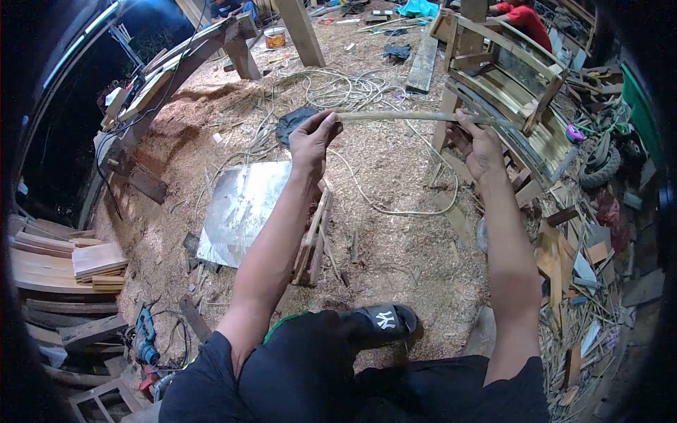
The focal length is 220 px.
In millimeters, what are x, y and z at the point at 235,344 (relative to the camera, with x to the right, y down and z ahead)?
(-123, 146, 198)

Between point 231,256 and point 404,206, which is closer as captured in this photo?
point 231,256

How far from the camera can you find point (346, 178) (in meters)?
0.789

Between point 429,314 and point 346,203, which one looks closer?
point 429,314

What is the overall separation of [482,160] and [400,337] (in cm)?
51.8

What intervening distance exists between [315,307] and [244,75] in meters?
1.408

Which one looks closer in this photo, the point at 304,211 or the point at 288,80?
the point at 304,211

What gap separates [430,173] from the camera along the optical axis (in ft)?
2.415

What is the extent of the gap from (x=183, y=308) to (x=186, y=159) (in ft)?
2.603

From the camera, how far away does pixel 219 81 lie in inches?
55.71

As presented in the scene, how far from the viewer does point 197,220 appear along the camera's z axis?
2.768 feet

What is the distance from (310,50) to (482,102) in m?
0.922

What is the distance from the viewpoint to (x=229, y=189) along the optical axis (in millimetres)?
601

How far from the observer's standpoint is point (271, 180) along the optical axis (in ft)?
1.884

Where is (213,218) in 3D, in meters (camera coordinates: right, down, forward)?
(-0.393, 0.000, 0.581)

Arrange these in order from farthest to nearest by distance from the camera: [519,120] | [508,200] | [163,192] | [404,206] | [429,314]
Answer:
[163,192] > [404,206] > [429,314] > [519,120] > [508,200]

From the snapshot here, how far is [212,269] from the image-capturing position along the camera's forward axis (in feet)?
2.462

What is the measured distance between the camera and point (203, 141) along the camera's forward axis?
3.309 feet

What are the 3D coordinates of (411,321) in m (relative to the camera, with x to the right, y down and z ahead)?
(0.207, 0.307, 0.571)

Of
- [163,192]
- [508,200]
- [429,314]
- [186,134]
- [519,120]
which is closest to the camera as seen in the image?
[508,200]

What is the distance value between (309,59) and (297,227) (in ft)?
3.486

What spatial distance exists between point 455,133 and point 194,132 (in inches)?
52.23

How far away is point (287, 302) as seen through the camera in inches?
26.13
